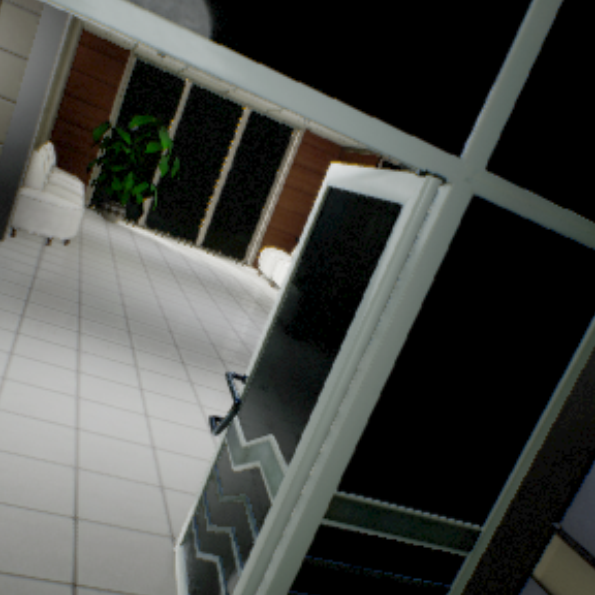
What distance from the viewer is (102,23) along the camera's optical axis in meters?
1.59

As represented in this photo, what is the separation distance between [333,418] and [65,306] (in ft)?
16.5

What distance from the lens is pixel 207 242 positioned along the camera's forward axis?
15318 mm

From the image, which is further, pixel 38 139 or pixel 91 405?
pixel 38 139

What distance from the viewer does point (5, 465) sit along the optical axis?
324cm

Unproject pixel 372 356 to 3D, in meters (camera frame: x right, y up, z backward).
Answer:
(0.22, -0.19, -2.04)

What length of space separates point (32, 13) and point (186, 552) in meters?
6.83

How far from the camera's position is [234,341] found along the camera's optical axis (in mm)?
7827

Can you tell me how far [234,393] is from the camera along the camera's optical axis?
2.68 m

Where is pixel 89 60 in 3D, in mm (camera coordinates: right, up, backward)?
(-4253, 4706, -13500)

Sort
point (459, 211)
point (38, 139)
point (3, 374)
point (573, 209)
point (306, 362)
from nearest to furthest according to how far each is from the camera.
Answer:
point (459, 211), point (573, 209), point (306, 362), point (3, 374), point (38, 139)

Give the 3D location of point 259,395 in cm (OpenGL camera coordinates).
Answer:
(-17, -42, -276)

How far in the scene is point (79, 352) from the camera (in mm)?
5324

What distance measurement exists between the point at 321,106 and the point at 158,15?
46cm

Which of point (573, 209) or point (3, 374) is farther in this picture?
point (3, 374)

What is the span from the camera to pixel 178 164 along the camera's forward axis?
13757mm

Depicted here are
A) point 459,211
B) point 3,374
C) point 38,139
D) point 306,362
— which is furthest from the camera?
point 38,139

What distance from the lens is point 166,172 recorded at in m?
13.2

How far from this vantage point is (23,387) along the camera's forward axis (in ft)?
13.9

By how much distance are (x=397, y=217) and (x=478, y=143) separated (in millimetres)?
301

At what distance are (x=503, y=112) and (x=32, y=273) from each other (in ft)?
20.5

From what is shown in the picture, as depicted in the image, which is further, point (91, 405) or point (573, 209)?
point (91, 405)

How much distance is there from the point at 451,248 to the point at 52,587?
2.02 meters
